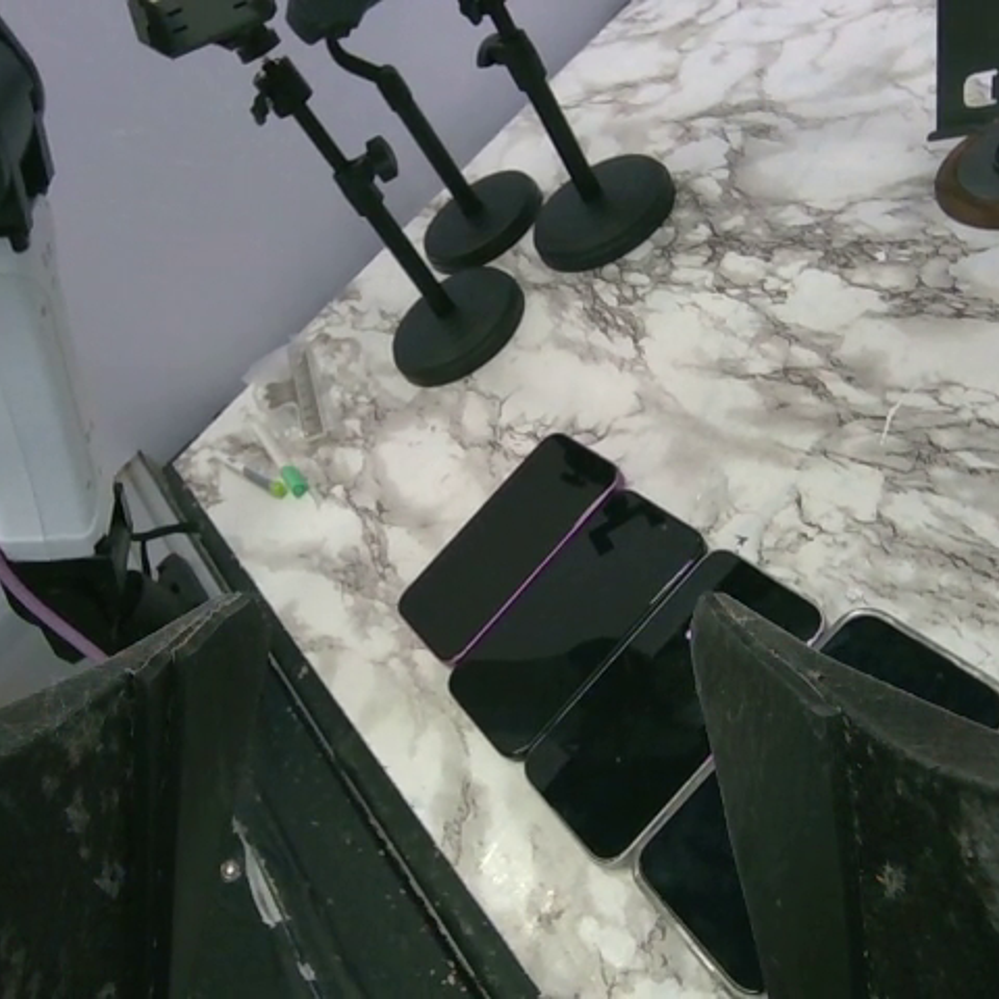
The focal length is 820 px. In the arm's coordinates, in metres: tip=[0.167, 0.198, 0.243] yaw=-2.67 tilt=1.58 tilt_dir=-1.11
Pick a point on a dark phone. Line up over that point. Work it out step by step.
Dark phone: at (866, 644)
Where the gripper would land: (791, 912)
Offset right in the picture ≈ 0.056 m
Offset up in the picture ≈ 0.093 m
Picture right, in the arm's axes = (cos(yaw), sin(yaw)) = (cos(-2.67), sin(-2.67)) = (-0.891, -0.454)
Picture up, in the arm's axes = (-sin(yaw), cos(yaw)) = (0.454, -0.891)
Move = offset right * picture right + offset up * picture up = 0.056 * (-0.891, -0.454) + 0.093 * (0.454, -0.891) = (-0.008, -0.108) m
Goal = tip + move = (0.167, 0.198) + (-0.008, -0.108) = (0.159, 0.090) m
Length of the move = sqrt((-0.008)^2 + (-0.108)^2) = 0.108 m
Lined up before moving (within 0.02 m)? 0.108 >= 0.02, so no
